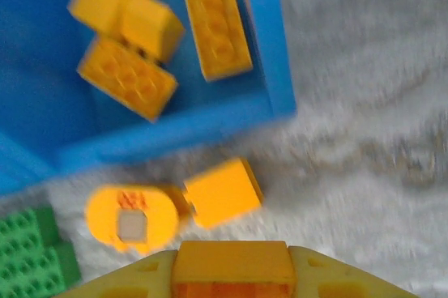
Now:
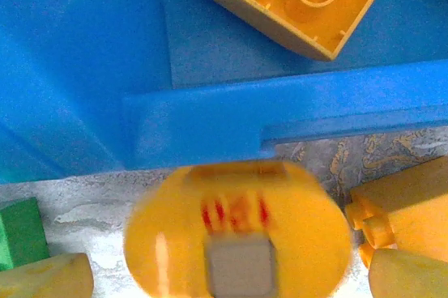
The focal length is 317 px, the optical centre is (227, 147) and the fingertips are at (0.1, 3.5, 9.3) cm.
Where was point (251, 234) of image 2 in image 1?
[137, 210]
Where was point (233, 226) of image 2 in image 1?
[131, 206]
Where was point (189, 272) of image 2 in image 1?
[111, 226]
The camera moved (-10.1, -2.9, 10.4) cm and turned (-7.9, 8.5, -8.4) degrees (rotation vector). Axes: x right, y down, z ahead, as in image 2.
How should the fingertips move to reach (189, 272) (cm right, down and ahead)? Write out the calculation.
In image 1: (111, 226)
Lens distortion: small
Without the rotation = (111, 226) rotated by (7.9, -8.5, 8.4) degrees = (50, 163)
Disparity in x = 50 - 189 = -139 px
Pixels from centre = 50 - 227 = -177 px
Depth = (focal length * move right - pixels from centre * move ahead) / disparity = (317 * (-10.1) - (-177) * 10.4) / (-139) = (-3201.7 - (-1840.8)) / (-139) = -1360.9 / (-139) = 9.8 cm
Right of the camera = (x - centre x) * depth / focal length = (189 - 227) * 9.8 / 317 = -1.2 cm
Down from the camera = (y - centre y) * depth / focal length = (272 - 147) * 9.8 / 317 = 3.9 cm
From the fingertips = (right, down, depth) - fingertips = (-1.2, 3.9, 9.8) - (0.1, 3.5, 9.3) = (-1.3, 0.4, 0.5) cm
Is that point where the fingertips would close? yes
